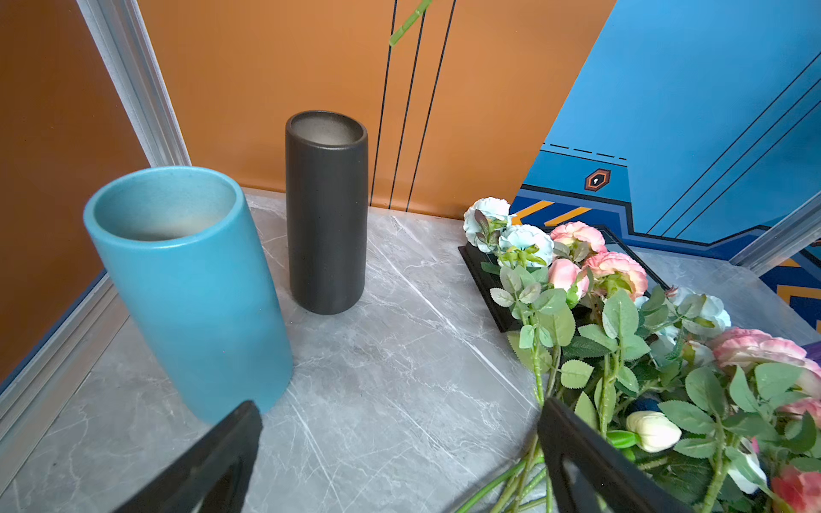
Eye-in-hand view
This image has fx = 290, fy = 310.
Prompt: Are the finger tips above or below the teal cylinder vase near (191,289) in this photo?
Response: Below.

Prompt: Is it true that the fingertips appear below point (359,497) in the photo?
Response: No.

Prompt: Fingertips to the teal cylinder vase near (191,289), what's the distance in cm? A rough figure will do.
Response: Roughly 13 cm.

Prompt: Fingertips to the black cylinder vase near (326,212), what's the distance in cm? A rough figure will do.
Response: Roughly 20 cm.

